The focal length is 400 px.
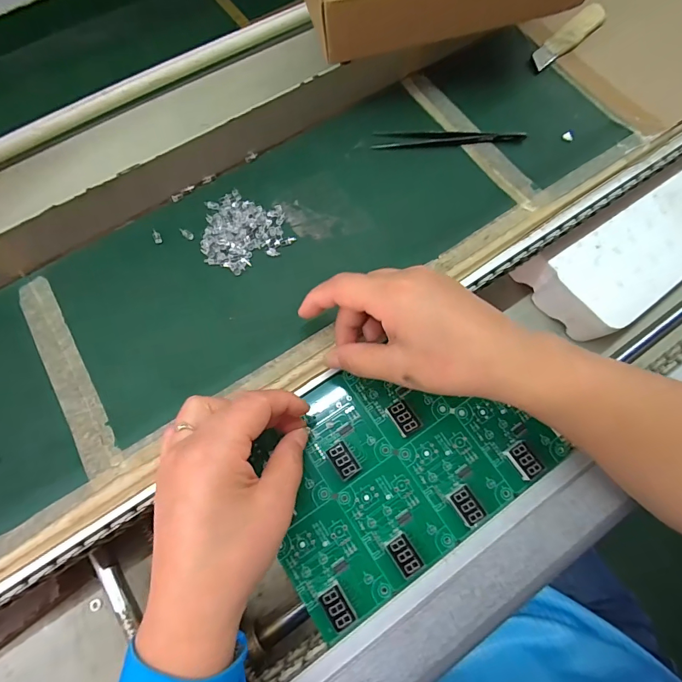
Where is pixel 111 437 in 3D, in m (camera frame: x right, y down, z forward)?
(-0.156, 0.066, 0.274)

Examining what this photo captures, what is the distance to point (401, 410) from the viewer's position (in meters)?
0.28

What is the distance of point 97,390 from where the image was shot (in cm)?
28.5

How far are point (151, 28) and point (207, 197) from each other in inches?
65.62

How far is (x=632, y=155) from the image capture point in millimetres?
360

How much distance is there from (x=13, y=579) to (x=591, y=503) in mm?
374

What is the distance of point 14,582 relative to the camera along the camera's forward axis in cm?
25.5

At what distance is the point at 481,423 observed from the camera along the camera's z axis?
0.955ft

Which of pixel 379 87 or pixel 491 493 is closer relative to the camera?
pixel 491 493

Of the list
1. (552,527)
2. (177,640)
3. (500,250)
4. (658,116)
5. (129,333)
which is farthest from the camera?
(658,116)

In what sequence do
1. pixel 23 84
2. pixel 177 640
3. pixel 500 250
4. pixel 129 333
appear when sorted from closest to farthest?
pixel 177 640, pixel 129 333, pixel 500 250, pixel 23 84

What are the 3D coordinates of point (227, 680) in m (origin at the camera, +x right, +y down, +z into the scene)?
(-0.054, 0.162, 0.192)

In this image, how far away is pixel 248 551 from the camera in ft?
0.65

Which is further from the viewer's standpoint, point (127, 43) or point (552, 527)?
point (127, 43)

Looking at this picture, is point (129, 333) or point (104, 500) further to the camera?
point (129, 333)

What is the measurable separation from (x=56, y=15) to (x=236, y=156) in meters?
1.75

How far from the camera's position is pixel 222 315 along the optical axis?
0.30 metres

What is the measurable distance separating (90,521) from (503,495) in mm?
276

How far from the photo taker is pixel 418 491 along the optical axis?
0.906 ft

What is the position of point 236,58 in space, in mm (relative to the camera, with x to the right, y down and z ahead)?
(-136, -367, 522)

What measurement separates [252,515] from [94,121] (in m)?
0.54

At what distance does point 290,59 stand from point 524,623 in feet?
2.26

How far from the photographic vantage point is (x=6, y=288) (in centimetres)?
31.3
